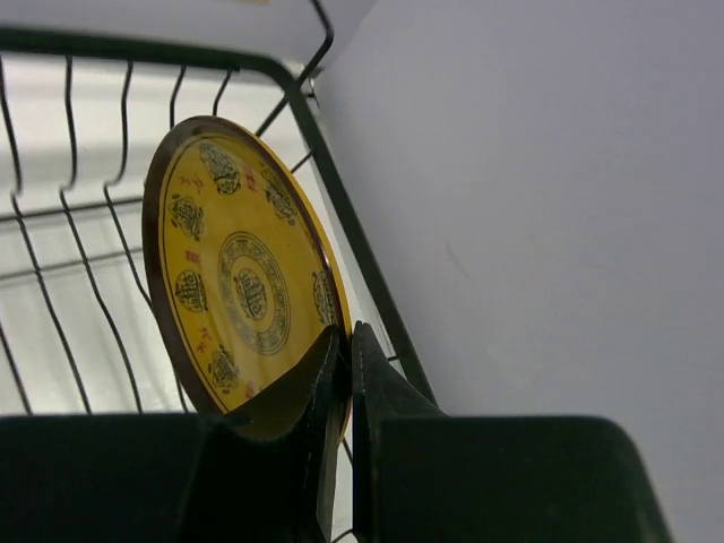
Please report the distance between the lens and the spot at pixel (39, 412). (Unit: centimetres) 27.0 cm
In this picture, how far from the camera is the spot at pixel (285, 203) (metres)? 0.155 m
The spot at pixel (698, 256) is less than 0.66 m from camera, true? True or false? true
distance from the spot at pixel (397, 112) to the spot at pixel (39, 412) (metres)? 0.361 m
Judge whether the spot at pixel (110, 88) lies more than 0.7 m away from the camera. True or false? false
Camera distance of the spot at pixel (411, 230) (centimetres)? 43.5 cm
